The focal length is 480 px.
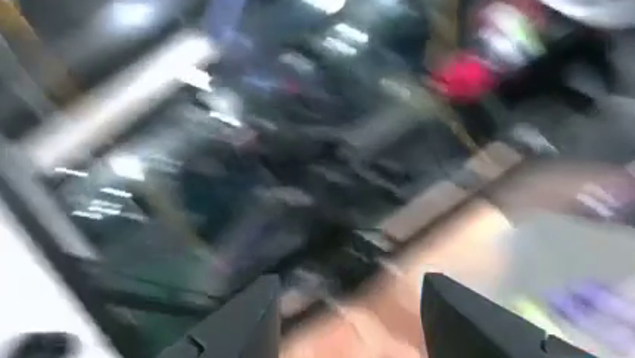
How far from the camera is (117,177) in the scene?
2.937 ft

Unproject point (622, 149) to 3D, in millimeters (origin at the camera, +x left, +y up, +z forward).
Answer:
(-366, 35, 578)

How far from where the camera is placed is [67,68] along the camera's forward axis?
2.917 feet

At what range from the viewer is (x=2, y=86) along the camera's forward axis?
2.831 ft

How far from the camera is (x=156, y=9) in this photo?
921mm

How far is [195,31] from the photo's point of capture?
93.7cm

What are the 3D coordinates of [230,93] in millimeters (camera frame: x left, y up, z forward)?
(170, 165, 942)

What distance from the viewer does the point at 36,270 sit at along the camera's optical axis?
0.808 m

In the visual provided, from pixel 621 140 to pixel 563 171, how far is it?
0.235 ft

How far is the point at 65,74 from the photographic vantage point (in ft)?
2.915

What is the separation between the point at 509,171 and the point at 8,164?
82.4cm

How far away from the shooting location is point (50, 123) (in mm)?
880

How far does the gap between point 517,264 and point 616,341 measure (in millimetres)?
144

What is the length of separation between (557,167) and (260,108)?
554mm

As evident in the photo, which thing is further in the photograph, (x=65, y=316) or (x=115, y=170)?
(x=115, y=170)

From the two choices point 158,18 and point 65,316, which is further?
point 158,18

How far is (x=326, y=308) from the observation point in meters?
0.727

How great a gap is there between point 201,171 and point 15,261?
0.358 metres

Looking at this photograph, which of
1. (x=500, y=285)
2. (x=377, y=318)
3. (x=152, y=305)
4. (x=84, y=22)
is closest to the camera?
(x=500, y=285)

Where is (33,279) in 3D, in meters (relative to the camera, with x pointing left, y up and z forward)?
(0.495, -0.174, 0.804)

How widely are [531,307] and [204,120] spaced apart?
689 millimetres

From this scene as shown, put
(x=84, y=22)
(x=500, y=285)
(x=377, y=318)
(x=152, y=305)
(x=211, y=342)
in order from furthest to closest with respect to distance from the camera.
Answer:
(x=84, y=22) > (x=152, y=305) > (x=377, y=318) > (x=500, y=285) > (x=211, y=342)

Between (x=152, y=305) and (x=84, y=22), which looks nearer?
(x=152, y=305)
